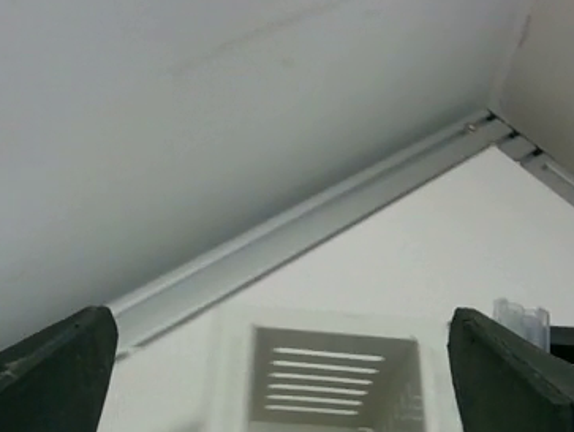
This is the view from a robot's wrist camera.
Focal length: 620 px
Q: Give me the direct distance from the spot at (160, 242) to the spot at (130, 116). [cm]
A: Straight line: 11.5 centimeters.
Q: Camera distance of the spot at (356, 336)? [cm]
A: 27.1 centimeters, roughly.
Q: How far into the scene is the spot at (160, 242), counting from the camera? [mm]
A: The spot at (160, 242) sits about 458 millimeters away.
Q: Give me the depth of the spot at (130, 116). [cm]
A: Looks like 37.5 centimeters.
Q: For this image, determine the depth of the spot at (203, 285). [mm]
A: Its depth is about 454 millimeters.
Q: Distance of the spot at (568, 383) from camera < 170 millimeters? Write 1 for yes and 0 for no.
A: 1
